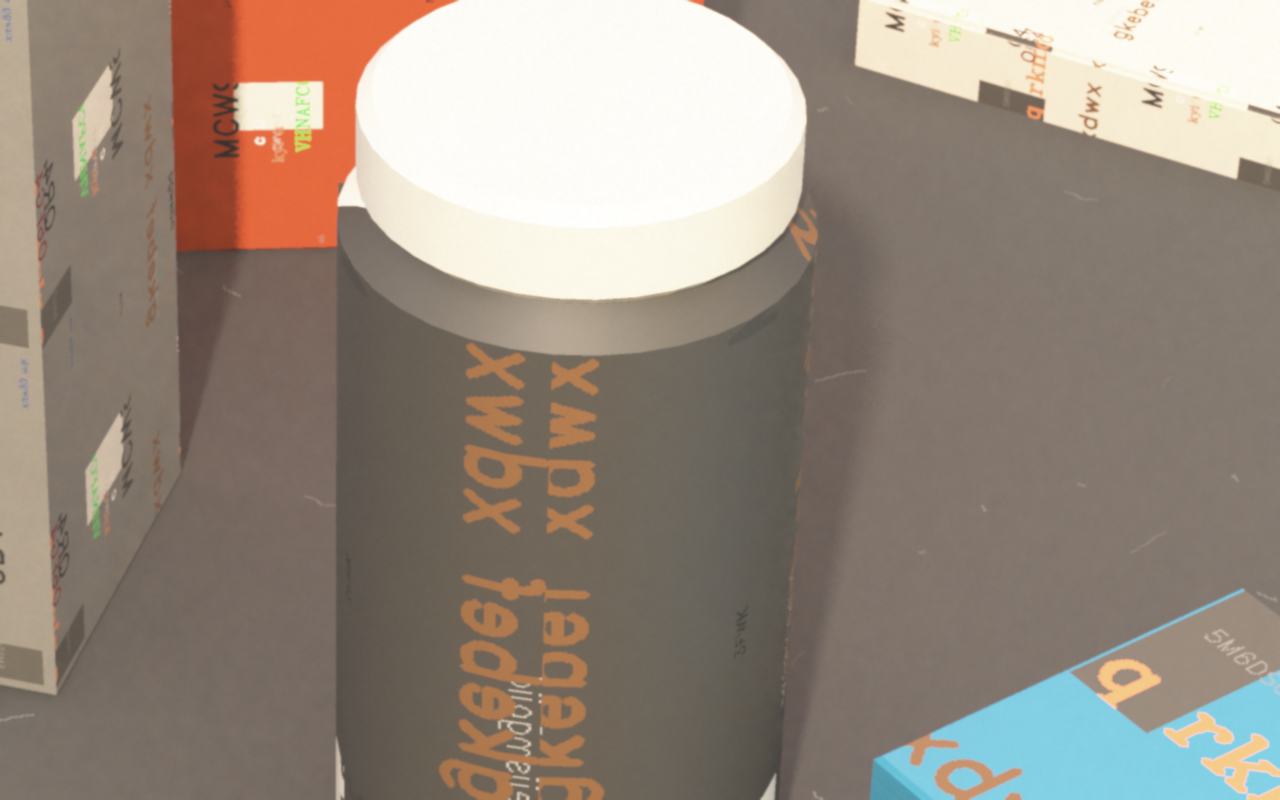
[INFO] real distance pixel column 470, row 41 to the jar seen at column 570, row 406: 5 cm
[INFO] the jar seen at column 570, row 406 z distance from camera: 62 cm
[INFO] camera-to-pixel column 903, row 370 distance: 82 cm
[INFO] sensor-to-pixel column 470, row 41 distance: 64 cm
[INFO] pixel column 457, row 179 distance from viewpoint: 62 cm
[INFO] depth difference (pixel column 793, row 22 farther than pixel column 563, row 180): 29 cm
[INFO] sensor-to-pixel column 689, row 268 distance: 62 cm
